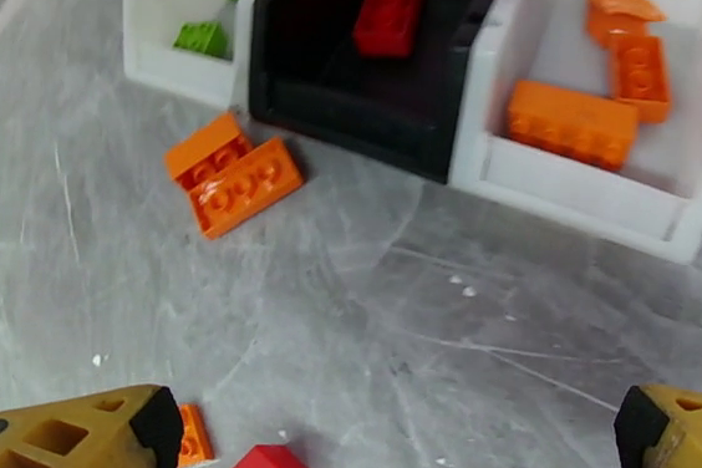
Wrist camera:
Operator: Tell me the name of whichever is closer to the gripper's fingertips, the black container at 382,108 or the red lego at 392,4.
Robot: the black container
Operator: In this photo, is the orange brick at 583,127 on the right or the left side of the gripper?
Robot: right
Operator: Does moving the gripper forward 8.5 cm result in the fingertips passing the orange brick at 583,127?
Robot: no
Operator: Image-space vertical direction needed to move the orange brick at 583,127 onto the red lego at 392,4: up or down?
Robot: up
